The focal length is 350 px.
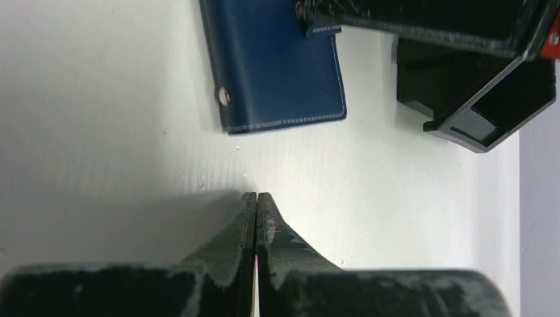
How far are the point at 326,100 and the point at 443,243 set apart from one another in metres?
0.220

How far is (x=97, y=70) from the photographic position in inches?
4.25

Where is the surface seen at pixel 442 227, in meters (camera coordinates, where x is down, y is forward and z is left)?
(0.061, 0.319, -0.145)

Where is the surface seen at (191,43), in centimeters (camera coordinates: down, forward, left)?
(-4.5, 13.4, 3.5)

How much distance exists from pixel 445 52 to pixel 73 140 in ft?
0.726

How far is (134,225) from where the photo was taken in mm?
116

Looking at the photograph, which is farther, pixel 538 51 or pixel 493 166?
pixel 493 166

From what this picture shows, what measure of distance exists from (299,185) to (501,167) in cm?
41.8

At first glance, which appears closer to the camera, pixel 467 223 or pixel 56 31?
pixel 56 31

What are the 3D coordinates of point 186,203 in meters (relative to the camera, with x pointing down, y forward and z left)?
(0.017, 0.131, 0.036)

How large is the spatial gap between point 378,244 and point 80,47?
0.674 feet

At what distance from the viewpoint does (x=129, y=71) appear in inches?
4.56

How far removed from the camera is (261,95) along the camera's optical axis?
0.143 meters

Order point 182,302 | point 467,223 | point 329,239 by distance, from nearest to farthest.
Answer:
point 182,302
point 329,239
point 467,223

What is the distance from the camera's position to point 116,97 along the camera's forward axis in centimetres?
11.2

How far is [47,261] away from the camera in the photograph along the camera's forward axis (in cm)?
9.7

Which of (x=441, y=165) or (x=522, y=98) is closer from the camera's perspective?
(x=522, y=98)

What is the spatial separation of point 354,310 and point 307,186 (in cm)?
15.2

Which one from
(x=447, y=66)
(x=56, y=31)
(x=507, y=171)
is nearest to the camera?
(x=56, y=31)

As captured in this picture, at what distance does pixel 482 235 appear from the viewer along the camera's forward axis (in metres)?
0.411

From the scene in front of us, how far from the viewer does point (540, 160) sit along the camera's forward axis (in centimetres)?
59.6

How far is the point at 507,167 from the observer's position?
508 mm

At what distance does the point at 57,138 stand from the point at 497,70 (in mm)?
226
